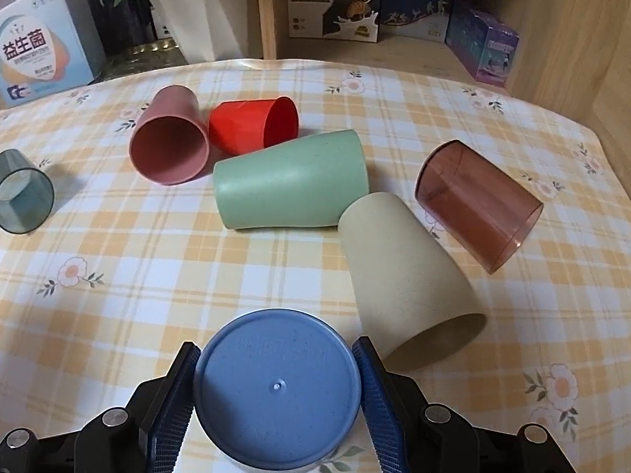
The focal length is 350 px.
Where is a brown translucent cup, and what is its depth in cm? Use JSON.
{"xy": [476, 202], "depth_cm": 21.6}
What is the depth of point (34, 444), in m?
0.061
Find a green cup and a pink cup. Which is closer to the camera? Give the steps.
Green cup: pixel (302, 181), depth ≈ 22.8 cm
Pink cup: pixel (169, 141), depth ≈ 31.9 cm
Depths: 22.8 < 31.9
Answer: green cup
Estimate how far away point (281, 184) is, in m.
0.231
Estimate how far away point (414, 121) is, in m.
0.357
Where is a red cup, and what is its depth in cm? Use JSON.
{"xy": [244, 126], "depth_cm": 27.9}
